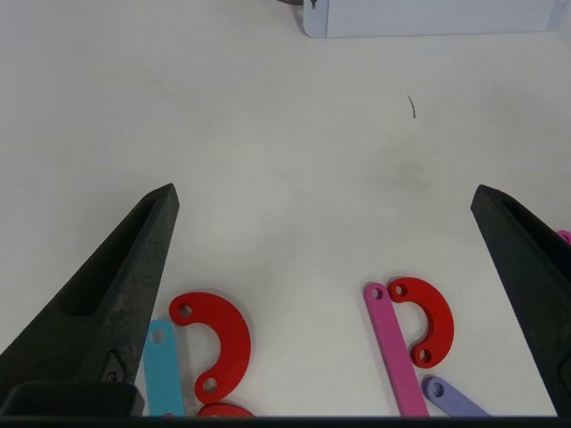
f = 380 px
### I need to know: is the spot at pixel (122, 288) nearer the camera than the spot at pixel (86, 83) is? Reply YES or NO.
YES

### Depth to the spot at pixel (285, 276), please. Answer in mm. No need to be exact.
287 mm

### Camera-wise, the spot at pixel (22, 30) or the spot at pixel (373, 61), which is closer?
the spot at pixel (22, 30)

### What is the Euclidean distance between the spot at pixel (373, 61) and the spot at pixel (22, 30)? Answer in mm. No need to be exact.
313 mm

### Out of the spot at pixel (261, 230) and the spot at pixel (535, 325), which one is the farther away?
the spot at pixel (261, 230)

### What's the spatial distance between the spot at pixel (535, 325) and the spot at pixel (86, 83)? Answer in mm. No need to be exact.
339 mm

### Between the spot at pixel (122, 288) and the spot at pixel (285, 276), how far is it? Answer in mm. No need to be exact.
212 mm

